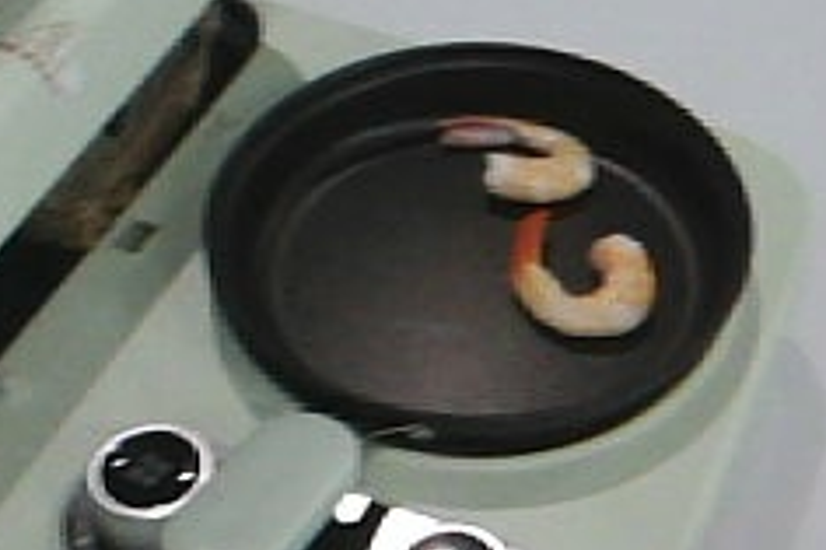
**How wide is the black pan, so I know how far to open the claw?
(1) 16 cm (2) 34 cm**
(1) 16 cm

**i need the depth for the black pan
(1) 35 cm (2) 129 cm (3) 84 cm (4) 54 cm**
(4) 54 cm

